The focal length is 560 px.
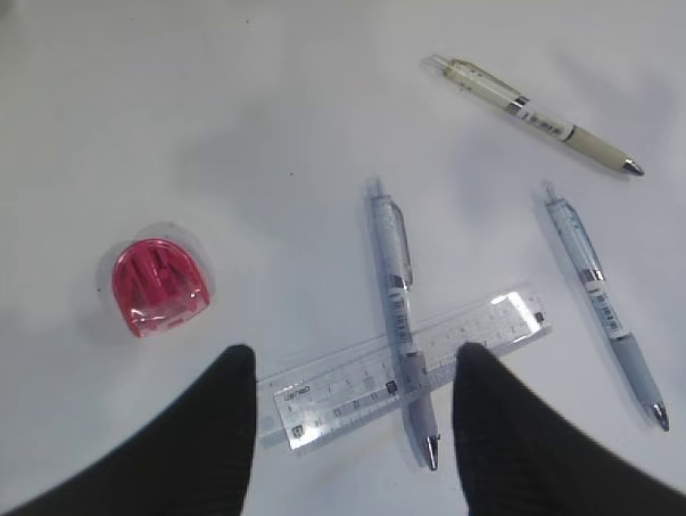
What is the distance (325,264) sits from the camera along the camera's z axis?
28.8cm

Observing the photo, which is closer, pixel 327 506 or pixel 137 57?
pixel 327 506

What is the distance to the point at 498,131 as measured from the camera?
332 millimetres

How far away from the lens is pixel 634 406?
12.44 inches

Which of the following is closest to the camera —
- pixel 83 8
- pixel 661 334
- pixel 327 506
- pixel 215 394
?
pixel 215 394

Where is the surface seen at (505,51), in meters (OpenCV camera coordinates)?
(0.102, -0.129, 0.346)

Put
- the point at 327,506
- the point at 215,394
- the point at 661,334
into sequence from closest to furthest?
1. the point at 215,394
2. the point at 327,506
3. the point at 661,334

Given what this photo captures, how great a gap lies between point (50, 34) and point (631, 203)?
13.37 inches

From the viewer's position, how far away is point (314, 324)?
0.28m

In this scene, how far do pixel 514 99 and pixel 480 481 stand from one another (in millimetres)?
275

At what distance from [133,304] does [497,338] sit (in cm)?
18.3

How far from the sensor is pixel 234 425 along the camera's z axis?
3.94 inches

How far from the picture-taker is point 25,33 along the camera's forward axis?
0.28m

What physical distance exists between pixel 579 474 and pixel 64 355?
0.23 meters

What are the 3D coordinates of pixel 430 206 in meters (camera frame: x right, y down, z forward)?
(0.049, -0.029, 0.310)

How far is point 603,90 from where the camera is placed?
14.13 inches

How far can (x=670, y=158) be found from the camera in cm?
36.1

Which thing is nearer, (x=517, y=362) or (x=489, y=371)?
(x=489, y=371)

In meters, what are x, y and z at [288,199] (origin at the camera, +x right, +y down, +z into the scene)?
(-0.028, -0.030, 0.291)

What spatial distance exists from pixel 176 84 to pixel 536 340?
0.23m

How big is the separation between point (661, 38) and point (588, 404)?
256 mm

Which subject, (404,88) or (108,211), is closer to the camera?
(108,211)

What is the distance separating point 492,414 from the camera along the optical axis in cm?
9.5
